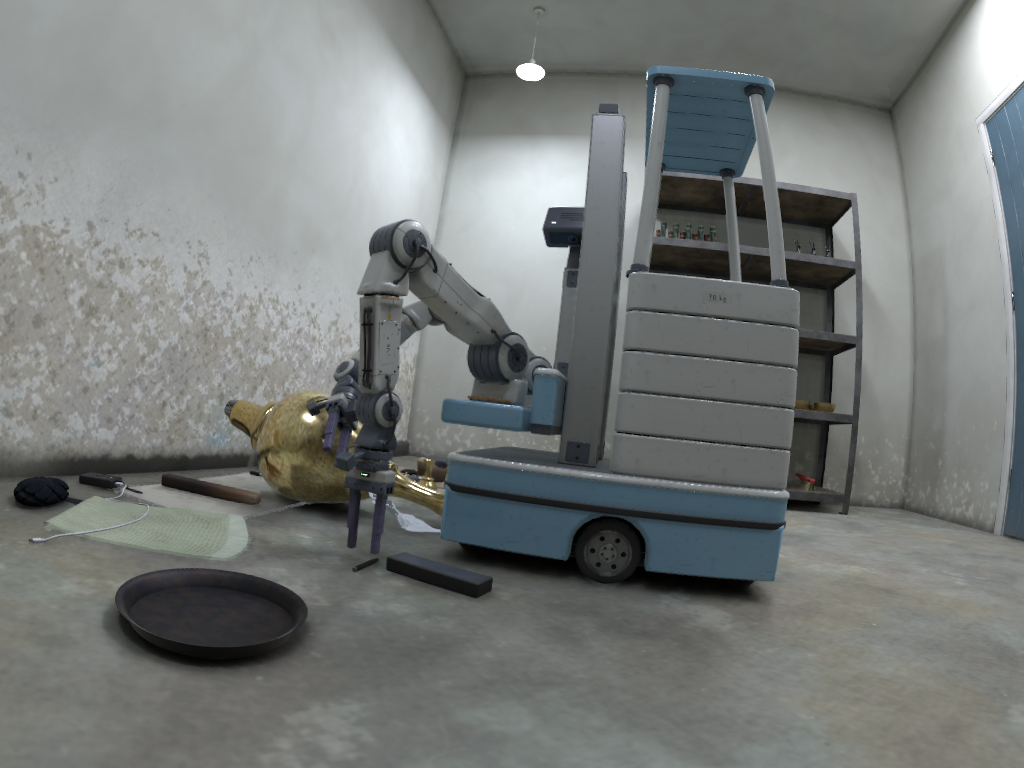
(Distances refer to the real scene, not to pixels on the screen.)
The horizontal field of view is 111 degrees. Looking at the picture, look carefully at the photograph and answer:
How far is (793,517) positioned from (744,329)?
1538mm

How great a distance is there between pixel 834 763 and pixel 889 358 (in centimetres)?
305.1

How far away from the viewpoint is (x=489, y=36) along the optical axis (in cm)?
291.2

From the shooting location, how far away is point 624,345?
1.016 m

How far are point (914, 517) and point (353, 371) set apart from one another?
108.79 inches

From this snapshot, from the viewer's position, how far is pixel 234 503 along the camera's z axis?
1.168 metres

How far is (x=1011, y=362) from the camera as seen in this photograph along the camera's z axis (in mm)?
1617

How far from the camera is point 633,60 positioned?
117.05 inches

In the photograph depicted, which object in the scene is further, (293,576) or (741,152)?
(741,152)

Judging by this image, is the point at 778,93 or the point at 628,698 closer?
the point at 628,698

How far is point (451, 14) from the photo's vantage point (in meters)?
2.710

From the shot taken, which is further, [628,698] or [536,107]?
[536,107]

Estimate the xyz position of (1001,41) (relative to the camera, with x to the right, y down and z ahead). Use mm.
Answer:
(2329, -1630, 1347)

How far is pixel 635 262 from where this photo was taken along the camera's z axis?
1037mm

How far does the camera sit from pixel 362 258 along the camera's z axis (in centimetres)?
244.6

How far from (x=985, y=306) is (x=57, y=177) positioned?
353.6 cm

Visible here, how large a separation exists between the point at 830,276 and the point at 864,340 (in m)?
0.471

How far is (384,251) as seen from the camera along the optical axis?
0.880 meters

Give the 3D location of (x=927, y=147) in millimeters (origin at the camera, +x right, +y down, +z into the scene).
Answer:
(2522, -1436, 2290)

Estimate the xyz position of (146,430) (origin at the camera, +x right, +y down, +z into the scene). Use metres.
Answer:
(-1.065, 0.135, 1.285)

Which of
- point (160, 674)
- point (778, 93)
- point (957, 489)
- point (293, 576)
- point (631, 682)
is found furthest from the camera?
point (778, 93)

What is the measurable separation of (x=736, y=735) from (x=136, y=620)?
68.1cm

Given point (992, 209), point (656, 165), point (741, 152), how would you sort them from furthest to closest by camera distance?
1. point (992, 209)
2. point (741, 152)
3. point (656, 165)
